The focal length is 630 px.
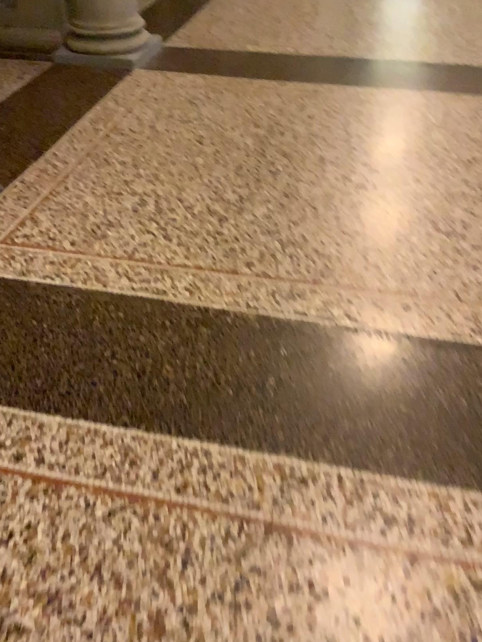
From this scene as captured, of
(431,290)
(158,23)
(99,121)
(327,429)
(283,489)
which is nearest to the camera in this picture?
(283,489)

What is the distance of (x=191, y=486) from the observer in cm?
149

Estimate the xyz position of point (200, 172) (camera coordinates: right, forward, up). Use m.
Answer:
(-0.18, 2.79, 0.66)

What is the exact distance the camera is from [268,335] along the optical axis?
1924 millimetres

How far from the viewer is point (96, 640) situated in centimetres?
121

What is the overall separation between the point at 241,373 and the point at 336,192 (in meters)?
1.18

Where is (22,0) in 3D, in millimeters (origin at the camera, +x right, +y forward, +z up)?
(-1388, 3902, 2039)

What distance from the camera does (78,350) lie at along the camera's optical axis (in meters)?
1.85

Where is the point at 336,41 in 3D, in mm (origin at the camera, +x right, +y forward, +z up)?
(695, 4519, 2022)

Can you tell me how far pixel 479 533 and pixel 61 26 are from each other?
3781 millimetres

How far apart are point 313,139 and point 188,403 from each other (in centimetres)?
187

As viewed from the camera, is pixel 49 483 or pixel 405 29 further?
pixel 405 29

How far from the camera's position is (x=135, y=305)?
202 cm

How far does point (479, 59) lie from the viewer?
4.20 metres

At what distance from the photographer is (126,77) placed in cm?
379

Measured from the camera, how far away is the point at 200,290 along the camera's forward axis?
2087 mm

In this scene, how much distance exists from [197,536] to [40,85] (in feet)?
10.3

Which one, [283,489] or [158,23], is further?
[158,23]

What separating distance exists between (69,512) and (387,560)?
70 centimetres

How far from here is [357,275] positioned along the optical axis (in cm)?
218

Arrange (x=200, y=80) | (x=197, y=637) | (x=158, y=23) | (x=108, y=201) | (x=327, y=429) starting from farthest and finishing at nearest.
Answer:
(x=158, y=23)
(x=200, y=80)
(x=108, y=201)
(x=327, y=429)
(x=197, y=637)

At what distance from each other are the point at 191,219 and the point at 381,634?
1640 millimetres

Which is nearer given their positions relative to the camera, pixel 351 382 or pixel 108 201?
pixel 351 382
